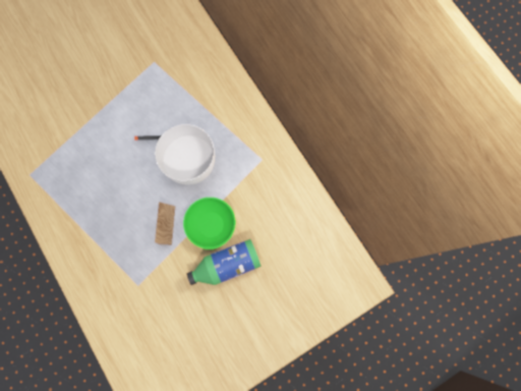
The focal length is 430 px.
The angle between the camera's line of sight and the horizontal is 77°.
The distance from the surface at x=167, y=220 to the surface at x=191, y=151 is 0.179m.
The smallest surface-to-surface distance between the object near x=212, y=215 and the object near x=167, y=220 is 0.039m.
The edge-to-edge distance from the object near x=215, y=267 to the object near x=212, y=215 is 0.008m.
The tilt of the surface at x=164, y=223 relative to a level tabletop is 54°.
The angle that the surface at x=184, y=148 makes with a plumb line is 90°.
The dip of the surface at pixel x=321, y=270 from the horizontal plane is 0°.
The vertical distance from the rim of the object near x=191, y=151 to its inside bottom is 0.057m.
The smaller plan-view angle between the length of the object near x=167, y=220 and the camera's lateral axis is 87°.
